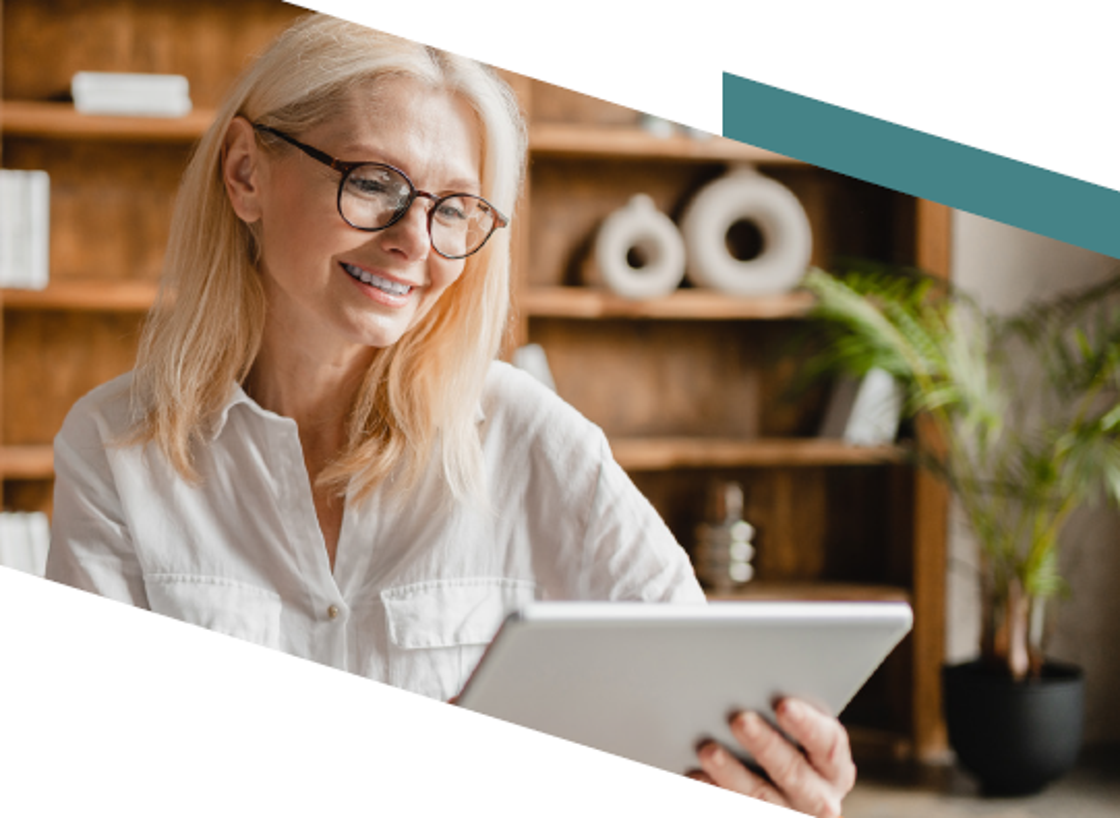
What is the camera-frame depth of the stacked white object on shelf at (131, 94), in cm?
250.6
